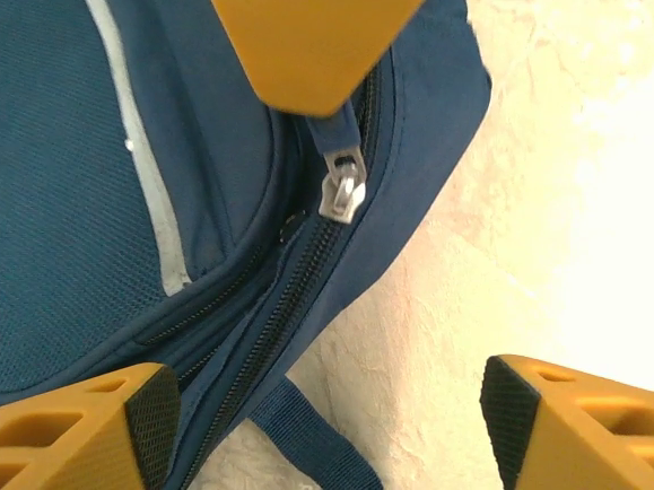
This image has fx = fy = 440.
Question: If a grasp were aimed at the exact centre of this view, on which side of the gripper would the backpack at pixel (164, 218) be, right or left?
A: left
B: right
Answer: A

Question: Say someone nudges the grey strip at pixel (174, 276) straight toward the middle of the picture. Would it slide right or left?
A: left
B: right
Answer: B

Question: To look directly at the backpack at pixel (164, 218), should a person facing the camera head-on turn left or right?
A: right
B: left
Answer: A

